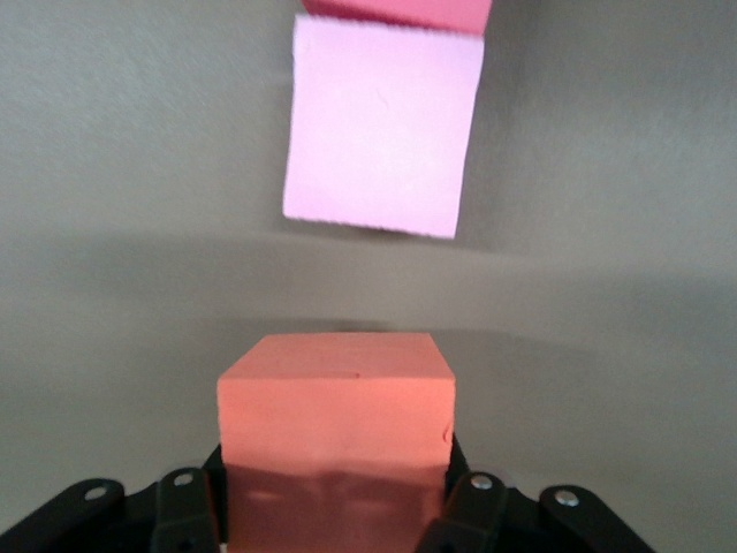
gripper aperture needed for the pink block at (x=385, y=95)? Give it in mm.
59 mm
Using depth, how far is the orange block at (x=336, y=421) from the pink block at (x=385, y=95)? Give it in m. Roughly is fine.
0.10 m
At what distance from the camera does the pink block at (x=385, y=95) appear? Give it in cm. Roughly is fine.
15 cm
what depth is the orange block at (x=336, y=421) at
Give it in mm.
114 mm
